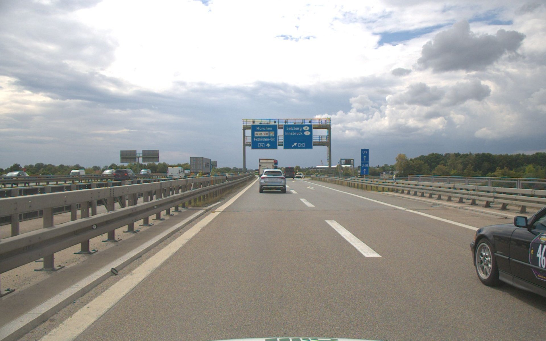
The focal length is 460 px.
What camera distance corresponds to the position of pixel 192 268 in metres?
7.09

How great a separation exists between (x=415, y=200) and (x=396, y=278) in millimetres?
18709

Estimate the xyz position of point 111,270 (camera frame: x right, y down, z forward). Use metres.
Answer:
(-2.38, 1.40, 6.60)

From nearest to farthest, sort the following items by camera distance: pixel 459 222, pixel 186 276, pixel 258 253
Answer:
pixel 186 276 < pixel 258 253 < pixel 459 222

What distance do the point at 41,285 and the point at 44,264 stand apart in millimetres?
1280

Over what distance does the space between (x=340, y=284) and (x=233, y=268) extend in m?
1.80

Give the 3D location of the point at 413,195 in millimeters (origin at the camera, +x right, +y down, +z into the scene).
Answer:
(8057, 1551, 27136)

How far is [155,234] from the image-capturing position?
10.3m

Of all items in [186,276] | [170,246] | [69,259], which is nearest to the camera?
[186,276]

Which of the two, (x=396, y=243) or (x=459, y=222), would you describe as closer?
(x=396, y=243)

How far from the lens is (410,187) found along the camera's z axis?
28.4 meters

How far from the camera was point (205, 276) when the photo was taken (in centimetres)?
657

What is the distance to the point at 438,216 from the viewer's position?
1562cm

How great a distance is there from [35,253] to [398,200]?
21222 millimetres

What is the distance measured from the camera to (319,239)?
396 inches

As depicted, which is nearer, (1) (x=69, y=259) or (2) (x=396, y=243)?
(1) (x=69, y=259)

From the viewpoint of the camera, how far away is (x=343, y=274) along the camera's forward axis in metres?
6.76

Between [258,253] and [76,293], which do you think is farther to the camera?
[258,253]

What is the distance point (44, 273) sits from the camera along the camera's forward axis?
6352 mm

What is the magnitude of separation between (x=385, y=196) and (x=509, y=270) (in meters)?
22.0

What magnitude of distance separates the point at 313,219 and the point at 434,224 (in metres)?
3.57

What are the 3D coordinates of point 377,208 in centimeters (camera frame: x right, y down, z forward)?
(407, 159, 1874)

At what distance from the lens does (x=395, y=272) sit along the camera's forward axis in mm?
6973
